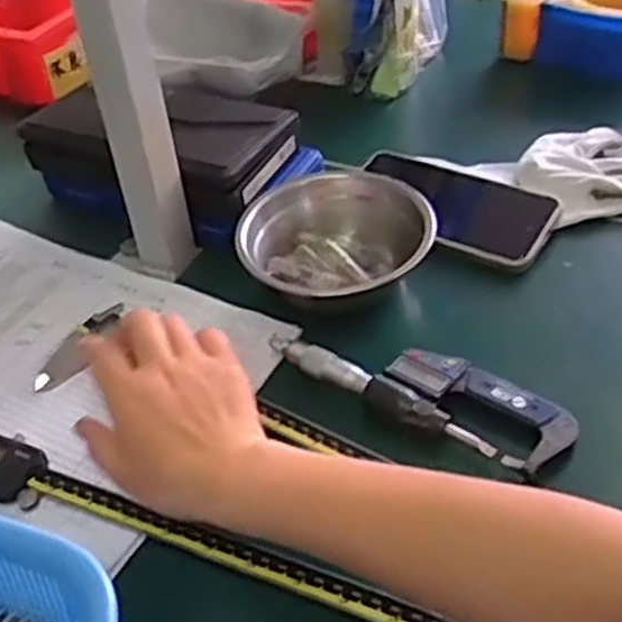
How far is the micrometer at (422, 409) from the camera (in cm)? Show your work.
Edge pixels: (267, 409), (567, 453)
Actual size ~ 18.1 cm
Size in the image = sqrt((567 - 267)**2 + (453 - 409)**2) = 303 px
Focal length ~ 860 px
Depth = focal length * actual size / size in the image = 860 * 18.1 / 303 = 51.4 cm
